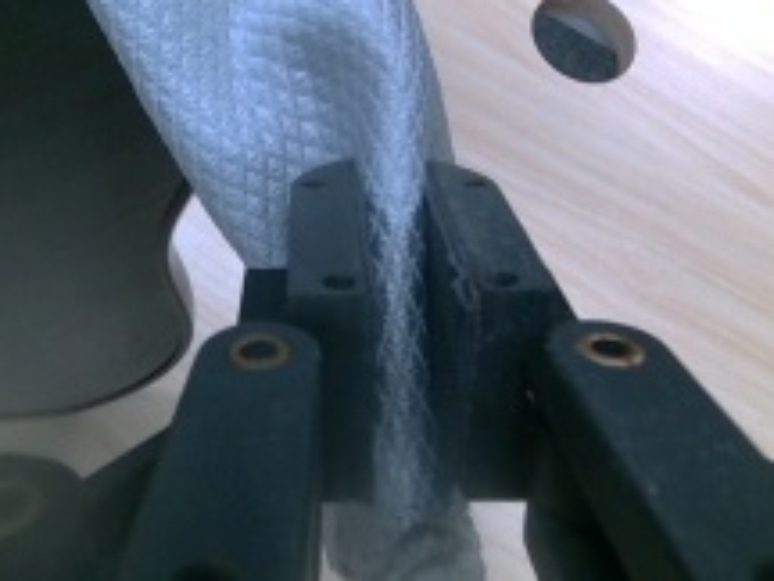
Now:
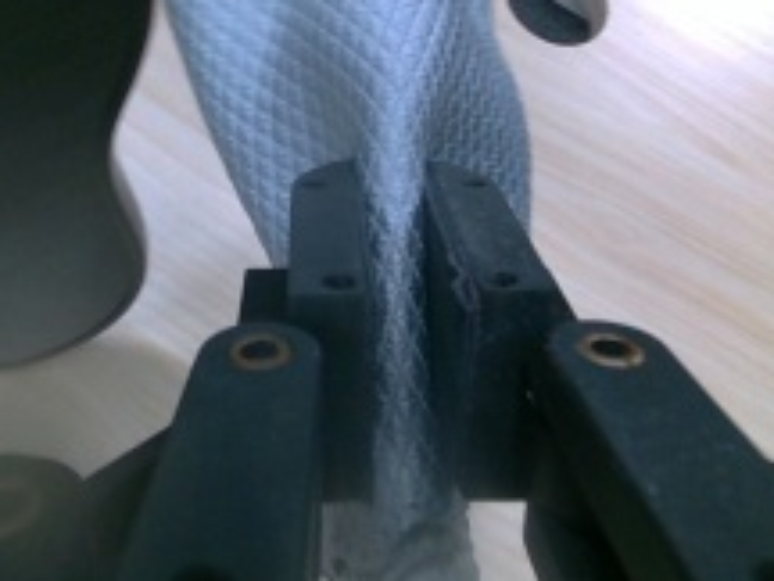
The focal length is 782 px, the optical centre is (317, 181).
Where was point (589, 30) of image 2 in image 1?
[617, 67]
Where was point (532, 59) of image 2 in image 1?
[560, 97]
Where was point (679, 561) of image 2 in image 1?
on the gripper
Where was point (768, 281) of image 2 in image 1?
out of view
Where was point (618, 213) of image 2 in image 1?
[645, 252]
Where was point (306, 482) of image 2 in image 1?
on the gripper
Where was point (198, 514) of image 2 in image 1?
on the gripper
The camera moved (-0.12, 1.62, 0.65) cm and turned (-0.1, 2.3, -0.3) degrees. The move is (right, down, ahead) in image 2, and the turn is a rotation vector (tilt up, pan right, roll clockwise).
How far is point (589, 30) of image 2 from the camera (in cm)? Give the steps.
Match in image 1: (617, 67)
Lens distortion: small
Without the rotation = (617, 67) rotated by (0.1, -2.3, 0.3) degrees = (582, 69)
Parallax in y = 69 - 30 = 39 px
Pixels from centre = 69 - 181 = -112 px
Depth = (focal length * move down - pixels from centre * move ahead) / parallax = (782 * 1.62 - (-112) * 0.65) / 39 = (1266.84 - (-72.8)) / 39 = 1339.64 / 39 = 34.3 cm
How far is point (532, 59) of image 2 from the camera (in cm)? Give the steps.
Match in image 1: (560, 97)
Lens distortion: small
Without the rotation = (560, 97) rotated by (0.1, -2.3, 0.3) degrees = (526, 98)
Parallax in y = 98 - 59 = 39 px
Pixels from centre = 98 - 181 = -83 px
Depth = (focal length * move down - pixels from centre * move ahead) / parallax = (782 * 1.62 - (-83) * 0.65) / 39 = (1266.84 - (-53.95)) / 39 = 1320.79 / 39 = 33.9 cm
